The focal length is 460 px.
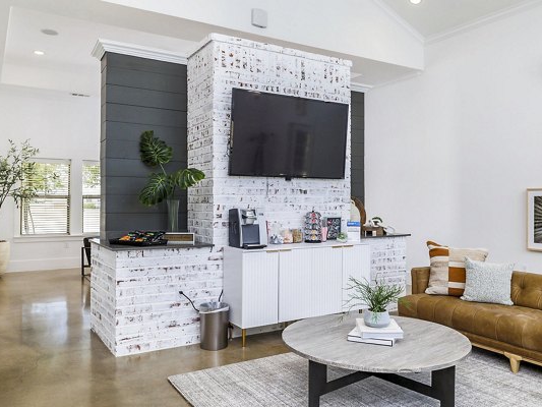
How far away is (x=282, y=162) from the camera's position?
4440 millimetres

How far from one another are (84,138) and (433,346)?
308 inches

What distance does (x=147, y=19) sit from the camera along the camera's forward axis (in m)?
4.79

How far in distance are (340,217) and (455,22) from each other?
306 centimetres

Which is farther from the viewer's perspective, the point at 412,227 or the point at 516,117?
the point at 412,227

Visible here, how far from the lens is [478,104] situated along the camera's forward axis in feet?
18.5

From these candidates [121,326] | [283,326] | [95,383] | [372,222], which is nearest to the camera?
[95,383]

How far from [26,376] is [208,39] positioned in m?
3.14

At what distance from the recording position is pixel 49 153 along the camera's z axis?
8.42m

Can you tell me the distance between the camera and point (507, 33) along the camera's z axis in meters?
5.29

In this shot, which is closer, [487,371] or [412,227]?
[487,371]

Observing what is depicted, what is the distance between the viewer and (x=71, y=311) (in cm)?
519

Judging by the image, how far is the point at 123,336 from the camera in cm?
373

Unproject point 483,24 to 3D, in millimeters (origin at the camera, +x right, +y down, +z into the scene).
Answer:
(2608, -2190, 5551)

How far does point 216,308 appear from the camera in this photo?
3.93 meters

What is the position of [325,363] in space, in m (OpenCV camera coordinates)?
(0.29, 0.85, 2.42)

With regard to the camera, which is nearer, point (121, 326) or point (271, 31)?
point (121, 326)

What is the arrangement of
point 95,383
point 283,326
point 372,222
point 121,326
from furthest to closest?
point 372,222 > point 283,326 > point 121,326 > point 95,383

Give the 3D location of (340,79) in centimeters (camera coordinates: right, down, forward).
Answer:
(75, -134, 492)

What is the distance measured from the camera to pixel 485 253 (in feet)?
13.2

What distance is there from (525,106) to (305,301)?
339cm

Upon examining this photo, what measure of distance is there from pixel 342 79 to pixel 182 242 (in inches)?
96.6

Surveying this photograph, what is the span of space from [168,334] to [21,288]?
3798mm
